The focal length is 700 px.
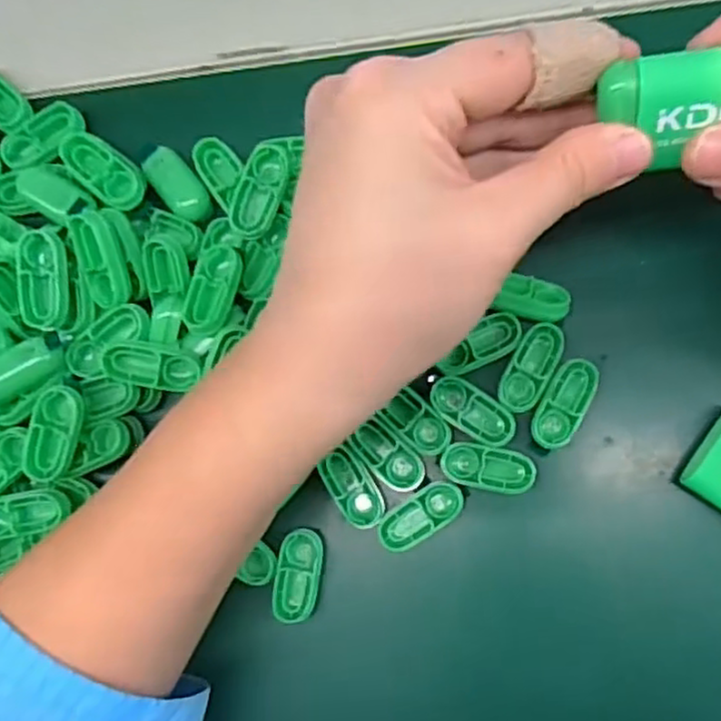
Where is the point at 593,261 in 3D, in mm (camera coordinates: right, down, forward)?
(92, -38, 276)

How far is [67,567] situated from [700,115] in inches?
8.51

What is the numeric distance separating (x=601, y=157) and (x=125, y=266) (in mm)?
170

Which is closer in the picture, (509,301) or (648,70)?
(648,70)

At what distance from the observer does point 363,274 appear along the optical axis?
0.18m

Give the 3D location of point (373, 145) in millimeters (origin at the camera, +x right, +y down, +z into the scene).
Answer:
(4, -50, 176)

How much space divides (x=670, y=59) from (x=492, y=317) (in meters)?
0.10

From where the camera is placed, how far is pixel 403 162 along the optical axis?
0.18 meters

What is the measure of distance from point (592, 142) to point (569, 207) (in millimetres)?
17

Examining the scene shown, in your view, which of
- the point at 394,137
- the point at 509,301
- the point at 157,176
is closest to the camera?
the point at 394,137

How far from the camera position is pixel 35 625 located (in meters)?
0.20

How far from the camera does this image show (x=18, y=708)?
19.4cm

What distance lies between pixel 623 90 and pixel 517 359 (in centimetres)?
9.6

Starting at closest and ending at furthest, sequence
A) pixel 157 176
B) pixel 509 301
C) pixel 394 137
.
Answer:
pixel 394 137, pixel 509 301, pixel 157 176

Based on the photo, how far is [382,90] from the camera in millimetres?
175

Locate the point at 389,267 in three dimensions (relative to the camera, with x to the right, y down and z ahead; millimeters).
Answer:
(8, -23, 181)

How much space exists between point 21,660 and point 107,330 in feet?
0.39

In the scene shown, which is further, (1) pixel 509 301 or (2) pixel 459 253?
(1) pixel 509 301

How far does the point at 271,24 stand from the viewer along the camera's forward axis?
12.09 inches

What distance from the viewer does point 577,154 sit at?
19.2cm

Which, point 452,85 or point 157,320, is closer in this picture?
point 452,85

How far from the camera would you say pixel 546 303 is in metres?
0.26

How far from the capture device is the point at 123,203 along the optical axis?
0.28 metres
